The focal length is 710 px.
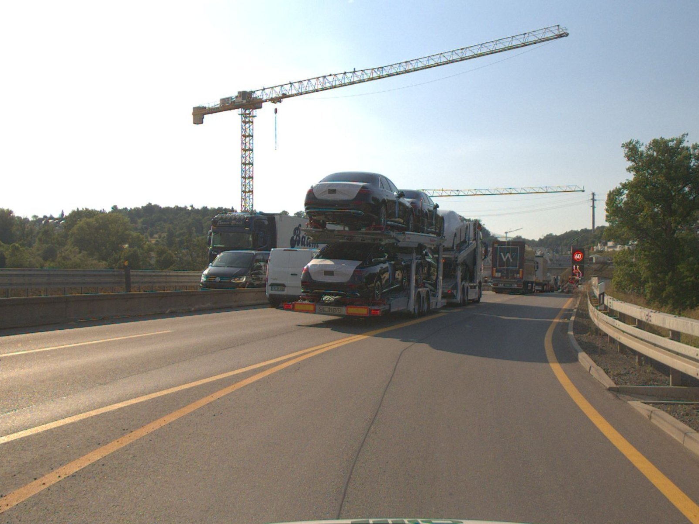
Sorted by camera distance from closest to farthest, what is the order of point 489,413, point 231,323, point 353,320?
point 489,413 < point 231,323 < point 353,320

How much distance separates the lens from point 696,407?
763 centimetres

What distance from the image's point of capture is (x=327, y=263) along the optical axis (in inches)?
674

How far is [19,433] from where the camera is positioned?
20.0 ft

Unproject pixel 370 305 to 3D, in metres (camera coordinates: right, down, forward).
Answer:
(0.51, 1.01, 17.36)

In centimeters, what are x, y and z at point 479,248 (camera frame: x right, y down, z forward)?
(615, -61, 3334)

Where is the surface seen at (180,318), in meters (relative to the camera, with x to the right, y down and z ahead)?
(-4.44, 1.40, 18.73)

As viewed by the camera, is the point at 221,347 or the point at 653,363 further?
the point at 221,347

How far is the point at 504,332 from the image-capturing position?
16496mm

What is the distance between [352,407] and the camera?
7.44m

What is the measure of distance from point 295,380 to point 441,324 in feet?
33.7

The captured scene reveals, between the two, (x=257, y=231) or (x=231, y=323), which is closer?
(x=231, y=323)

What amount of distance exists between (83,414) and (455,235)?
23222 millimetres

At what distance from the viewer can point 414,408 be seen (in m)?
7.46

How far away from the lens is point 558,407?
774cm

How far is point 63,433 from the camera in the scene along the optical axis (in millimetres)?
6134

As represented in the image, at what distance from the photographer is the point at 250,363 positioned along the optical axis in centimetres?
1055

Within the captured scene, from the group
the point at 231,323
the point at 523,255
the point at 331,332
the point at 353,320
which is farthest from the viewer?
the point at 523,255

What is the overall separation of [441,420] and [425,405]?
67cm

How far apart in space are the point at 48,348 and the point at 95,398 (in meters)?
4.68

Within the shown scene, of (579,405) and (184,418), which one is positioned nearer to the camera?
(184,418)

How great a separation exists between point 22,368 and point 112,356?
4.54 ft

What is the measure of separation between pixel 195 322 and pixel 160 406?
10.2m
